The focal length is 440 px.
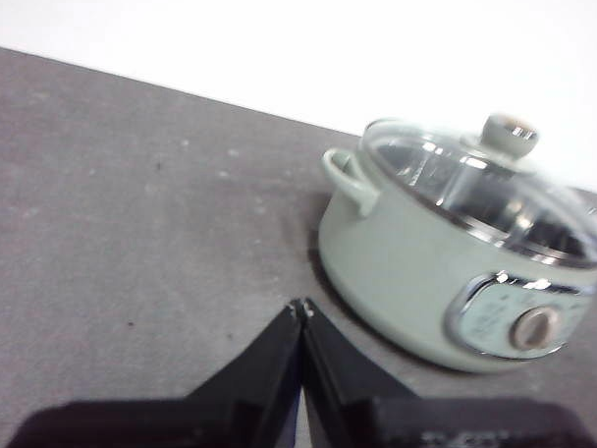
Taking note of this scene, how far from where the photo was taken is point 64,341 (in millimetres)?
300

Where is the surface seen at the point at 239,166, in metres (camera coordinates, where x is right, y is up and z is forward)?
(-0.080, 0.077, 0.599)

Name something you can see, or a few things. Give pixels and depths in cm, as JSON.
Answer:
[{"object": "pot", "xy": [451, 268], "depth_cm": 32.3}]

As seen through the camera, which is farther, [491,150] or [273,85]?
[273,85]

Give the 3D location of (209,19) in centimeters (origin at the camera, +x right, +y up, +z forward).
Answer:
(-14.1, 32.5, 71.0)

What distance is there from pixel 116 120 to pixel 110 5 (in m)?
0.206

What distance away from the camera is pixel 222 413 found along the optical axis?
0.181 ft

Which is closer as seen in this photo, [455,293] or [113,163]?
[455,293]

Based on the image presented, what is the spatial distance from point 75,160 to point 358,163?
310mm

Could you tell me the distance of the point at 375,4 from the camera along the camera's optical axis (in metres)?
0.748

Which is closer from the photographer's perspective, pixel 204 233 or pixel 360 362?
pixel 360 362

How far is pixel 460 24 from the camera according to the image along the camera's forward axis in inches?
31.23

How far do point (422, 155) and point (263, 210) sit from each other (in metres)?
0.189

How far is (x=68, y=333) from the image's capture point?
0.306 meters

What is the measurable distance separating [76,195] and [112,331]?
17.9 centimetres

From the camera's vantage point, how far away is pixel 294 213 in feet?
1.762

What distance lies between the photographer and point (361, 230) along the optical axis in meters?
0.375

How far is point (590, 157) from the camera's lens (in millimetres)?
1039
